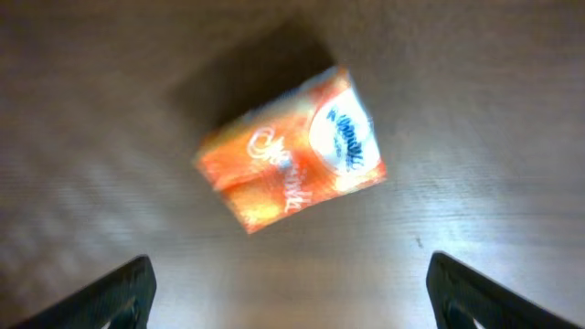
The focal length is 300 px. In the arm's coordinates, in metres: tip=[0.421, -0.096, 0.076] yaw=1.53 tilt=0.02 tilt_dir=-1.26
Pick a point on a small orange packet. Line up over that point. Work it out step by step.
Small orange packet: at (291, 158)
Going straight down, the gripper lands at: (293, 190)
Gap right in the image: about -0.002 m
Gap up in the image: about 0.016 m
Image right, in the arm's axes = (cos(yaw), sin(yaw)) = (cos(1.53), sin(1.53)) = (0.041, 0.999)
Image up, in the arm's axes = (-sin(yaw), cos(yaw)) = (-0.999, 0.041)
Move = gap right * image right + gap up * image up = -0.002 * (0.041, 0.999) + 0.016 * (-0.999, 0.041) = (-0.016, -0.001) m
Goal = tip + move = (0.421, -0.096) + (-0.016, -0.001) = (0.405, -0.097) m
Distance to move = sqrt((-0.016)^2 + (-0.001)^2) = 0.016 m
Lined up before the move (within 0.02 m)? 0.016 < 0.02, so yes
